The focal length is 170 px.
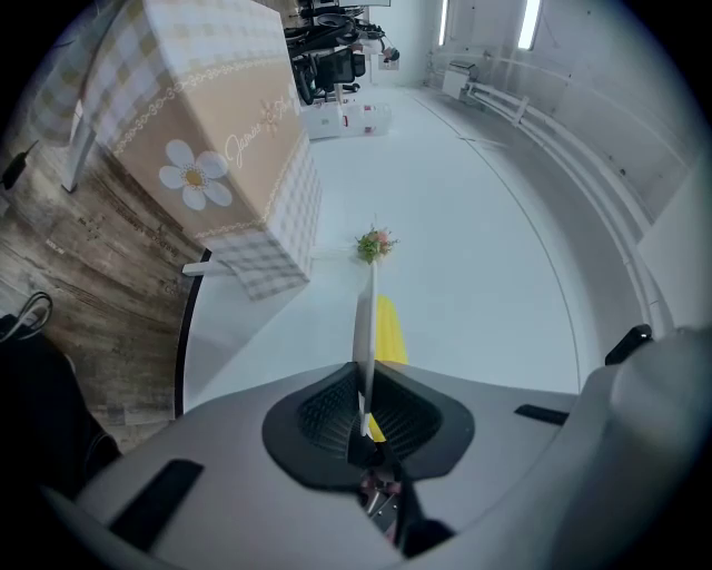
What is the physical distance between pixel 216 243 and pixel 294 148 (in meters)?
0.450

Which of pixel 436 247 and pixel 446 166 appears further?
pixel 446 166

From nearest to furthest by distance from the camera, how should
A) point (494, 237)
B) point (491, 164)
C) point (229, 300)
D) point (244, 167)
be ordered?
point (244, 167) → point (229, 300) → point (494, 237) → point (491, 164)

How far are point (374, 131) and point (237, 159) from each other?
1.775 metres

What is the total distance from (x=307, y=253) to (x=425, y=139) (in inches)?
70.49

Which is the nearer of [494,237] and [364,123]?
[494,237]

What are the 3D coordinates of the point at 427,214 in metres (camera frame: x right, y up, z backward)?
(0.406, 0.372, -0.887)

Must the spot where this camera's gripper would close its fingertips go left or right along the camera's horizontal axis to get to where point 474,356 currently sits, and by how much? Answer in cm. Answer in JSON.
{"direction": "right", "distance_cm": 46.1}

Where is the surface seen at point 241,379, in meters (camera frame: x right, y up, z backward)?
(-0.465, -0.405, -0.545)

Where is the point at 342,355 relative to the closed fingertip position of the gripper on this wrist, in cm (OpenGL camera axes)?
(-6.2, -23.0, -47.9)

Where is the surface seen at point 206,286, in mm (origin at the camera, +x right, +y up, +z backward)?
(-815, -40, -734)

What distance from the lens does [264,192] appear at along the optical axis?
37.0 cm

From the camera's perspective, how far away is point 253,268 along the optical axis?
1.929 feet

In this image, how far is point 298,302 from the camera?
68.8 cm

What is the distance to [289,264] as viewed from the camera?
580 mm

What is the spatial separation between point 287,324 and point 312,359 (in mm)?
173

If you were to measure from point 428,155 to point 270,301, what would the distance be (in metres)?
1.655

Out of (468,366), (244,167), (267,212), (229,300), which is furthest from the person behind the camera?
(229,300)

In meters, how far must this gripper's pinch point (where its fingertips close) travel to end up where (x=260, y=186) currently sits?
0.447

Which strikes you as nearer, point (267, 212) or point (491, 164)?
point (267, 212)

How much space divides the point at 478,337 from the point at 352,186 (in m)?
1.094

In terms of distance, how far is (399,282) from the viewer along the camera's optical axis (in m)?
0.713

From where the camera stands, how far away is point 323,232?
0.852 metres

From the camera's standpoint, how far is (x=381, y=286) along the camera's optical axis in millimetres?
709

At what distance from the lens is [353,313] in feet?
2.168

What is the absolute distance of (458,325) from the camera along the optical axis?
617 millimetres

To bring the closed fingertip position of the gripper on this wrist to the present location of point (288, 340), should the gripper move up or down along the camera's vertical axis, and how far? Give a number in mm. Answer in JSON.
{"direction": "down", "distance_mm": 188}
